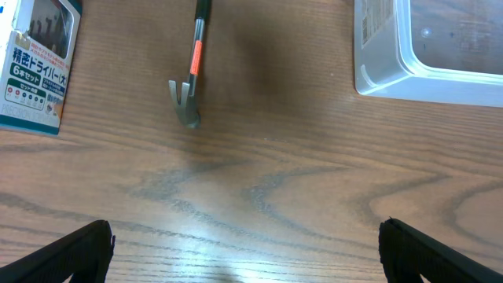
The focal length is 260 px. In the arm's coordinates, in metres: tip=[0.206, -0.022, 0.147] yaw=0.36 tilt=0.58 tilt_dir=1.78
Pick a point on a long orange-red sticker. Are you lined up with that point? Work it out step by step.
Long orange-red sticker: pixel (196, 59)
Going straight down, the gripper lands at: (235, 195)
Error right in the image ≈ -0.038 m
Error up in the image ≈ 0.126 m
Image right, in the arm's axes = (cos(yaw), sin(yaw)) = (cos(0.36), sin(0.36)) = (0.936, 0.352)
Image up, in the arm's axes = (-sin(yaw), cos(yaw)) = (-0.352, 0.936)
Move = error right · image right + error up · image up = -0.038 · (0.936, 0.352) + 0.126 · (-0.352, 0.936) = (-0.080, 0.105) m
Target = tip + move = (0.206, -0.022) + (-0.080, 0.105) = (0.126, 0.083) m
Distance to move = √((-0.080)² + 0.105²) = 0.132 m
Lined up (within 0.02 m)? 0.132 ≥ 0.02, so no
